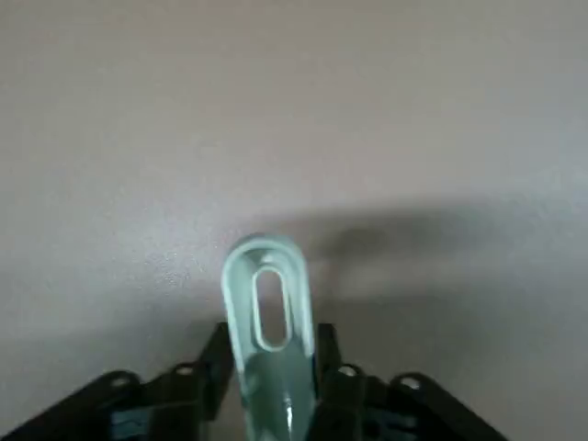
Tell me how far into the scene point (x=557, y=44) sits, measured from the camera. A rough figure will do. 9 in
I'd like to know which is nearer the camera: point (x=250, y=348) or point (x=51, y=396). point (x=250, y=348)
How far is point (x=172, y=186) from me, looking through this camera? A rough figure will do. 9 in
